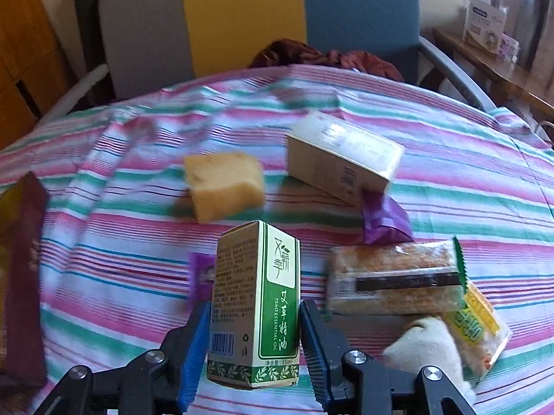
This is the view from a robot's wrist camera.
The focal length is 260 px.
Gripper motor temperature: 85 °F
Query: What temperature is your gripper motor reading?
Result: 85 °F
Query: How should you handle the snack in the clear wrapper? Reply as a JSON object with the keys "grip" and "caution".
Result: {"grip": "close gently on its sides", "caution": "avoid squeezing hard, as the contents could crumble or the wrapper tear"}
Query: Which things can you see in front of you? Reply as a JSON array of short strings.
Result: ["green and cream box with Chinese writing", "plain pale box", "yellowish sponge-like block", "snack in clear wrapper", "yellow packet", "whitish rounded object", "purple wrapped items", "striped cloth", "chair"]
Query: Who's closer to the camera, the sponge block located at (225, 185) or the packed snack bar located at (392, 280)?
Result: The packed snack bar
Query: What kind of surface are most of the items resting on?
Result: A colourful striped cloth
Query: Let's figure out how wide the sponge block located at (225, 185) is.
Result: Roughly 6.7 cm
